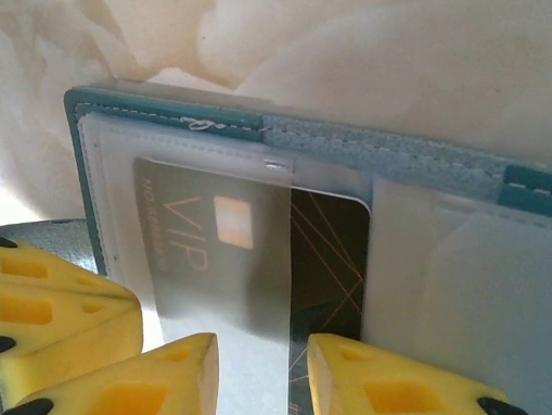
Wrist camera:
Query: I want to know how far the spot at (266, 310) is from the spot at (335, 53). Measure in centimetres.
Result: 5.7 centimetres
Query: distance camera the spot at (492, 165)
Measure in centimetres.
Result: 6.5 centimetres
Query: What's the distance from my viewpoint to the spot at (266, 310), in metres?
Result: 0.097 metres
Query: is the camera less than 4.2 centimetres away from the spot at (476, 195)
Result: no
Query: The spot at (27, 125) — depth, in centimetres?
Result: 12.7 centimetres
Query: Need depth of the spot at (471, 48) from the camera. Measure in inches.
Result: 2.4 inches
